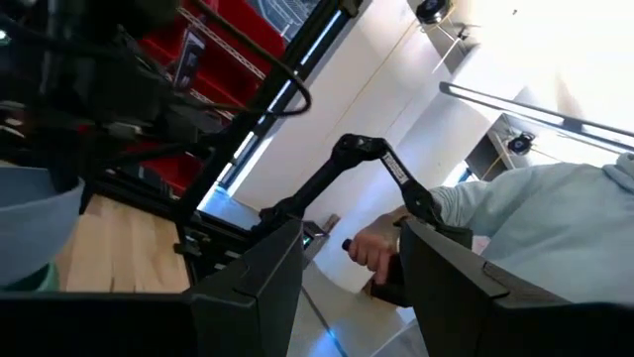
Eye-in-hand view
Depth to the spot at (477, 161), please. Roughly 13.8 feet.
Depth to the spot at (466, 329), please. Roughly 0.2 feet.
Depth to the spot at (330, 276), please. Roughly 11.2 feet.
